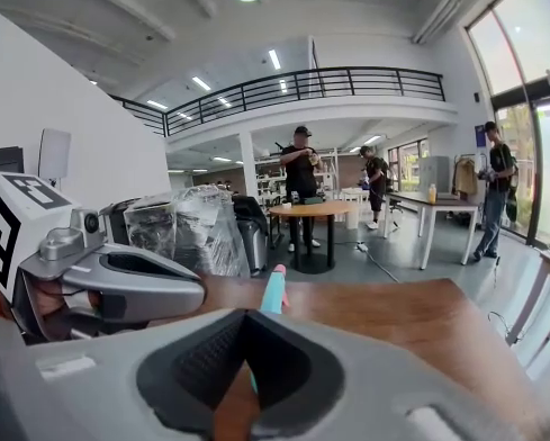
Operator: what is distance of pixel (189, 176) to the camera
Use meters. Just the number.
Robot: 5.734
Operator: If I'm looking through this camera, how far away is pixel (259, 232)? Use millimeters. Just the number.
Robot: 1728
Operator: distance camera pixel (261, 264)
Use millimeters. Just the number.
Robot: 1784
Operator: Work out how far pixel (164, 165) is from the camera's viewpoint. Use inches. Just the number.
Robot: 90.7
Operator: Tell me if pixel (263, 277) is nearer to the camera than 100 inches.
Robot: yes
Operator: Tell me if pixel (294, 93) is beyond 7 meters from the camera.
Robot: no
